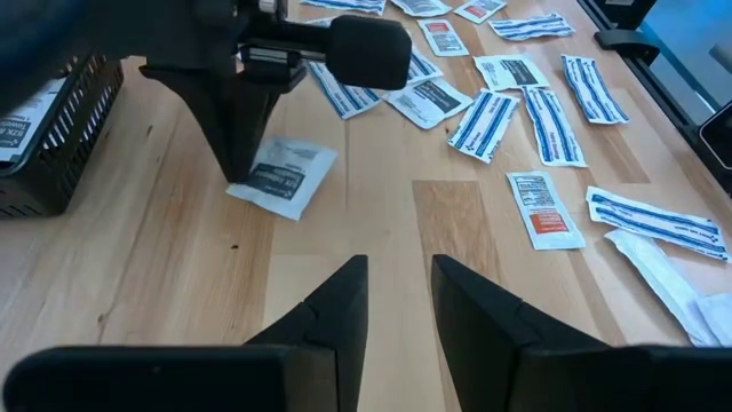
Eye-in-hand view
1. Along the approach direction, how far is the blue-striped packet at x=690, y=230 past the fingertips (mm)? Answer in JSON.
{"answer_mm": 127}
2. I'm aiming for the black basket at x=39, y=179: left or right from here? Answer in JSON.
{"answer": "left"}
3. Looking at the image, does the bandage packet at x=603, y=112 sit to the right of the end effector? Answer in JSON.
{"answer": true}
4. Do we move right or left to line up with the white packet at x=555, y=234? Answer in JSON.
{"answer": "right"}
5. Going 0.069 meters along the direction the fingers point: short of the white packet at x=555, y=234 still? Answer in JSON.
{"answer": true}
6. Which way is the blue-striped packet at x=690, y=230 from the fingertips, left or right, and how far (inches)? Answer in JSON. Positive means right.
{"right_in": 7.9}
